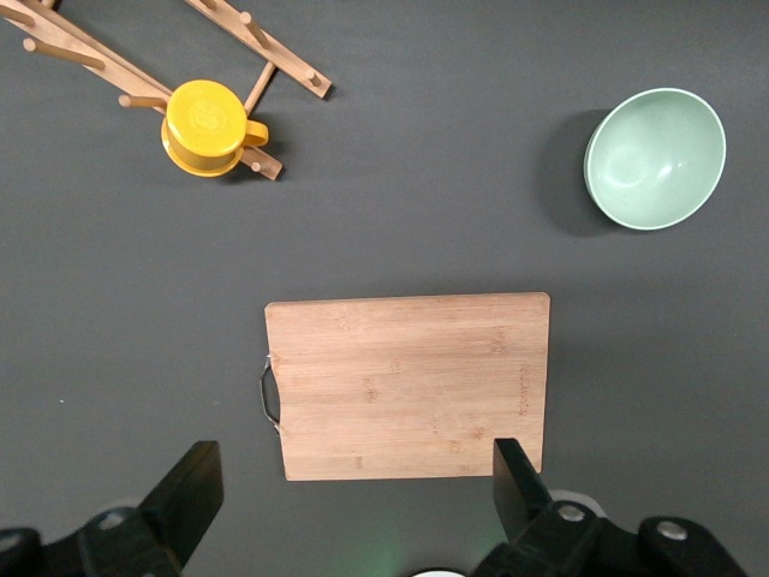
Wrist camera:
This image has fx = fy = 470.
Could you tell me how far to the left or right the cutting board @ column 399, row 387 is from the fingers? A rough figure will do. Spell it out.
Two centimetres to the right
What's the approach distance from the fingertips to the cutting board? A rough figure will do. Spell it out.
Forty centimetres
